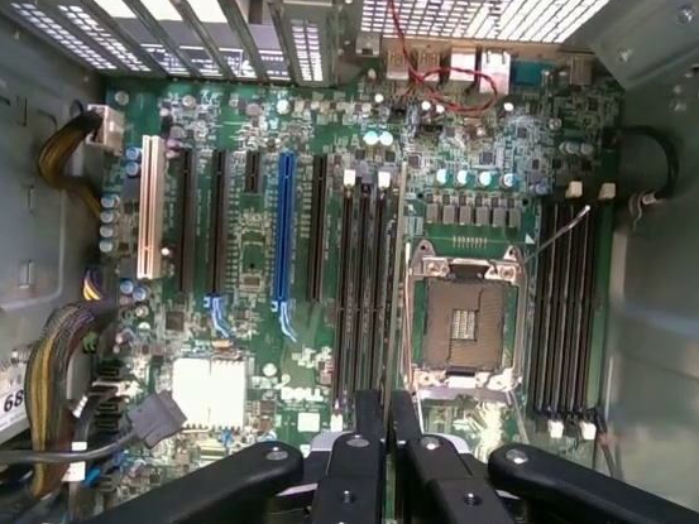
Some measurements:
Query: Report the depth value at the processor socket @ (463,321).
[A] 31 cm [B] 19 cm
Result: A
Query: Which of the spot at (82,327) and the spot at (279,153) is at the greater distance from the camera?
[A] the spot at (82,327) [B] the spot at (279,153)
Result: B
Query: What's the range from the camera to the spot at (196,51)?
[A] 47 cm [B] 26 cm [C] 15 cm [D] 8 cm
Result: B
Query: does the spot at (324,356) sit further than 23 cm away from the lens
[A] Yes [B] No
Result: A
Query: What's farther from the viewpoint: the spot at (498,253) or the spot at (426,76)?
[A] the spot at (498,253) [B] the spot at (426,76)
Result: A
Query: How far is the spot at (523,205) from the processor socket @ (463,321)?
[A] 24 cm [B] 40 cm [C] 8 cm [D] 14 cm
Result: C
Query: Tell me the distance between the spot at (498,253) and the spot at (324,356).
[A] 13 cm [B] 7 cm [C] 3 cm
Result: A
